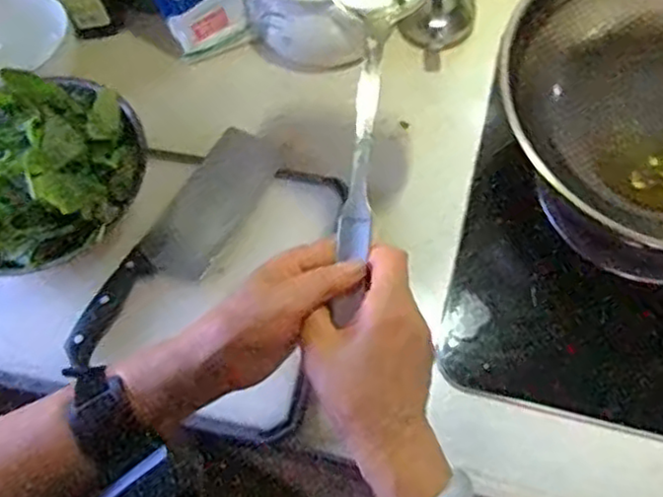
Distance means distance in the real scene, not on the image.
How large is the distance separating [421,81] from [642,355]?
0.36m

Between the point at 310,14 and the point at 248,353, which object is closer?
the point at 248,353

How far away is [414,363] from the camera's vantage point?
436mm

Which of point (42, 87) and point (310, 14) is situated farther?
point (310, 14)

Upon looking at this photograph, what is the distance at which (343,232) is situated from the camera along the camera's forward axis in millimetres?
464

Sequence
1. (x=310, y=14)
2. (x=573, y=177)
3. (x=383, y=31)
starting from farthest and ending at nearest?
(x=310, y=14) → (x=573, y=177) → (x=383, y=31)

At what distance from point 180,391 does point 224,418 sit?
197 mm

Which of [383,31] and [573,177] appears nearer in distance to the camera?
[383,31]

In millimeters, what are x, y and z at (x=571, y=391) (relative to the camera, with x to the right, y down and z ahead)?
(215, 127, 628)

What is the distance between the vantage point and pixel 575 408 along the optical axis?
2.041ft

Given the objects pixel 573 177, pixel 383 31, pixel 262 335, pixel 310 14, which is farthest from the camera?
pixel 310 14

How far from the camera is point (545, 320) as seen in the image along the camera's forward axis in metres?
0.65

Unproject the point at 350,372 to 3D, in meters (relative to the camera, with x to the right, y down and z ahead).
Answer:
(0.012, 0.072, 0.419)

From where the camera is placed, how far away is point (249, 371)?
0.45 meters

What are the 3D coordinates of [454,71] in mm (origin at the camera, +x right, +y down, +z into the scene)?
(139, -201, 770)

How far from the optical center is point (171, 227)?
0.70 m

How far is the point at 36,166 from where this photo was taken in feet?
2.02

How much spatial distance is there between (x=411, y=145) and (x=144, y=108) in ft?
0.99

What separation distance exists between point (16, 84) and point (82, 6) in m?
0.19

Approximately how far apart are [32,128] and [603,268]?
540mm

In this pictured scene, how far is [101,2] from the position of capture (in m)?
0.78

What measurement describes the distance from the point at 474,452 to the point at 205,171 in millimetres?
380

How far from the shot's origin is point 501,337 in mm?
651
